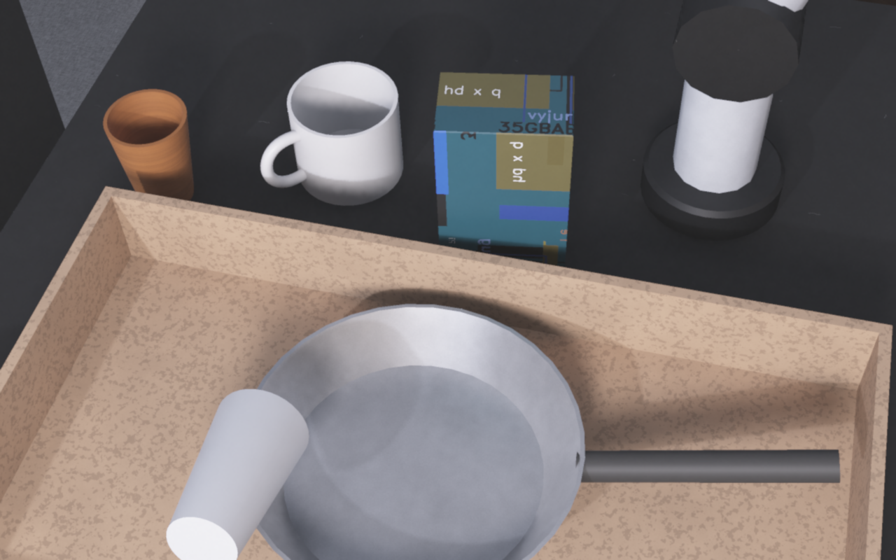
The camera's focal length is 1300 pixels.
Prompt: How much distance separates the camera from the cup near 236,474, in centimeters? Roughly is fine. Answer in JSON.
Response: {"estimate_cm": 80}

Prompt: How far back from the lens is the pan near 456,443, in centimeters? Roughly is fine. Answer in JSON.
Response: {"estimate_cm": 94}

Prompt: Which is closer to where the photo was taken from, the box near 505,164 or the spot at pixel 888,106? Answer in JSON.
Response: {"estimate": "box near 505,164"}

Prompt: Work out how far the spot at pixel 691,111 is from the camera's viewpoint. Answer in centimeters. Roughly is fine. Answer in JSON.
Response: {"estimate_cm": 100}

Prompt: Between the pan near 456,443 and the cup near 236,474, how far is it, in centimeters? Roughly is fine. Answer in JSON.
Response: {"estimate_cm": 19}

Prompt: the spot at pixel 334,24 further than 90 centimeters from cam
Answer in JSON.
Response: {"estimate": true}

